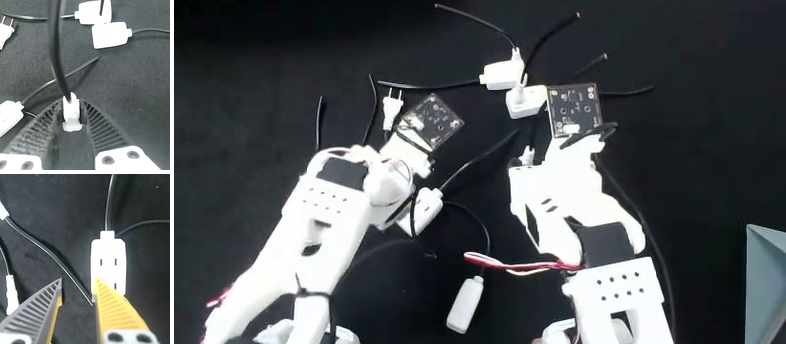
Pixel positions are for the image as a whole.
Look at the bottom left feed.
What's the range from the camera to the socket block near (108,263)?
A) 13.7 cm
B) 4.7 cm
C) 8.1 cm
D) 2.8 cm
A)
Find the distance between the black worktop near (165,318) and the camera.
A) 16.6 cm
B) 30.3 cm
A)
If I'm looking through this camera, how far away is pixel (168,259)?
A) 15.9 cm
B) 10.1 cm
A)
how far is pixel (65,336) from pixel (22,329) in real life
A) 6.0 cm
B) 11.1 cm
B)
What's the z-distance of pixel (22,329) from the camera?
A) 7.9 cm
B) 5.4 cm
A)
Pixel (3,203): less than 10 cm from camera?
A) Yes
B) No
B)
